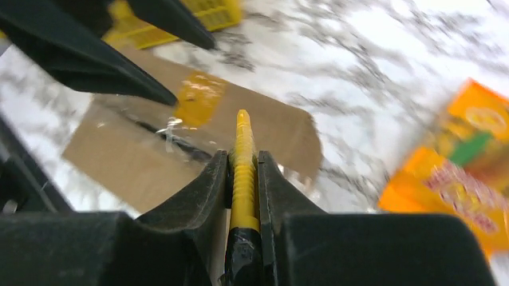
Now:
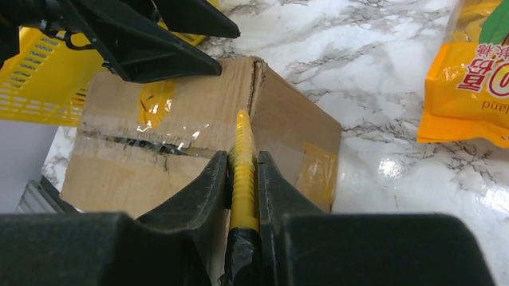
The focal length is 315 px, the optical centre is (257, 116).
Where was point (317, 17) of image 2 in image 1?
[327, 63]
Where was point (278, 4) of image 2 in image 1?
[297, 32]
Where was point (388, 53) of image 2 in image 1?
[374, 121]
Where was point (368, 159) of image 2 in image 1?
[331, 199]
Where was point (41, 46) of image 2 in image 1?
out of view
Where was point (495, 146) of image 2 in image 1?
hidden
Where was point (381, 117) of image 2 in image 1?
[352, 169]
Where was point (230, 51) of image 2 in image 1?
[238, 54]
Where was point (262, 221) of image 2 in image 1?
on the gripper
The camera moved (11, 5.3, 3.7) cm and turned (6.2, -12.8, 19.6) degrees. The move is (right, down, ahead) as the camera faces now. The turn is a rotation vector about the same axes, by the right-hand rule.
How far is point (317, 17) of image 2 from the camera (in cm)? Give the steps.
Match in image 1: (327, 63)
Lens distortion: small
With the camera's turn undone = (327, 63) rotated by (-6.2, 12.8, -19.6) degrees = (385, 61)
Parallax in x = 385 - 317 = 68 px
Pixels from centre = 385 - 257 = 128 px
Depth = (focal length * move right - pixels from centre * move ahead) / parallax = (315 * 11 - 128 * 3.7) / 68 = (3465 - 473.6) / 68 = 2991.4 / 68 = 44.0 cm
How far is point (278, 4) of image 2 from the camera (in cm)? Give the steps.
Match in image 1: (297, 32)
Lens distortion: small
With the camera's turn undone = (297, 32) rotated by (-6.2, 12.8, -19.6) degrees = (342, 44)
Parallax in x = 342 - 278 = 64 px
Pixels from centre = 342 - 257 = 85 px
Depth = (focal length * move right - pixels from centre * move ahead) / parallax = (315 * 11 - 85 * 3.7) / 64 = (3465 - 314.5) / 64 = 3150.5 / 64 = 49.2 cm
